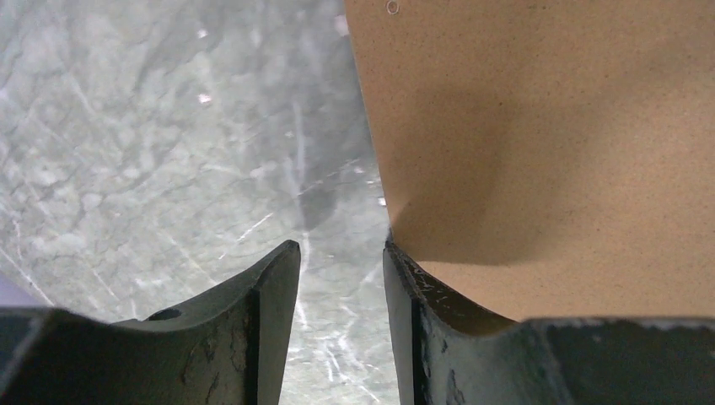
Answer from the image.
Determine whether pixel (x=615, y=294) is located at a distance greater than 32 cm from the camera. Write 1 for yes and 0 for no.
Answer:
0
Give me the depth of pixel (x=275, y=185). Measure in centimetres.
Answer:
Approximately 14.6 cm
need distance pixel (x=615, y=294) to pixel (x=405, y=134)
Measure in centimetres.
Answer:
Approximately 9.6 cm
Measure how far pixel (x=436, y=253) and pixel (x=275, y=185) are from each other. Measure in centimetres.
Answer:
Approximately 7.0 cm
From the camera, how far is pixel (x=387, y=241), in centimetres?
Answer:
Approximately 14.9 cm
